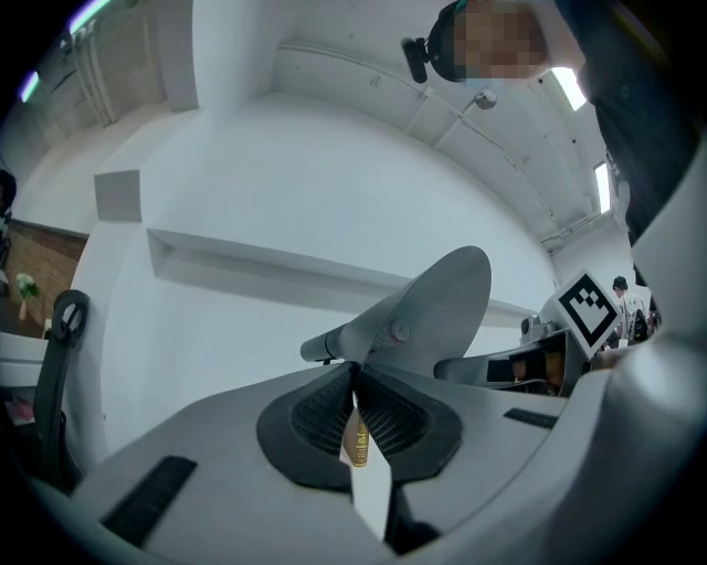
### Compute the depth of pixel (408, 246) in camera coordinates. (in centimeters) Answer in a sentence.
The estimated depth of pixel (408, 246) from the camera is 74.9 cm.

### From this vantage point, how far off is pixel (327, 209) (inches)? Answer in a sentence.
The camera is separated from pixel (327, 209) by 26.1 in.

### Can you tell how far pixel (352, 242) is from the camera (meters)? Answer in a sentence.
Relative to the camera, pixel (352, 242) sits at a depth of 0.651 m.

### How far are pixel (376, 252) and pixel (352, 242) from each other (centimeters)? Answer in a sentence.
A straight line from pixel (376, 252) to pixel (352, 242) would be 10.4 cm long.

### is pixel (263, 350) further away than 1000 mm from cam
No.

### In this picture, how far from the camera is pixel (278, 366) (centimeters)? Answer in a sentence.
The depth of pixel (278, 366) is 55.5 cm.

